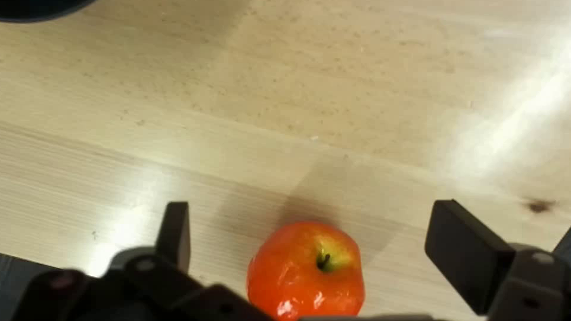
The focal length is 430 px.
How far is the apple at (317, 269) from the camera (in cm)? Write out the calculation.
Real size ≈ 7.3 cm
Edges: (247, 278), (361, 264)
Size in pixels = √((361 − 247)² + (278 − 264)²) = 115 px
Distance = focal length × real size ÷ size in pixels = 430 × 7.3 ÷ 115 = 27.3 cm
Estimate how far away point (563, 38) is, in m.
0.24
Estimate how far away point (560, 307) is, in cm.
9.0
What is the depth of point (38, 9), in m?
0.21
